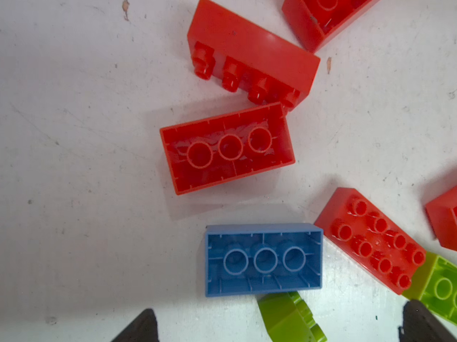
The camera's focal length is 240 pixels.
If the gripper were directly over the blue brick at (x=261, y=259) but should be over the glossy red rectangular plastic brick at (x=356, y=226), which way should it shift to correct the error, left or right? right
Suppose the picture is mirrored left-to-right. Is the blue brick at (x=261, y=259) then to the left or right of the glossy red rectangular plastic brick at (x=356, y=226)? right
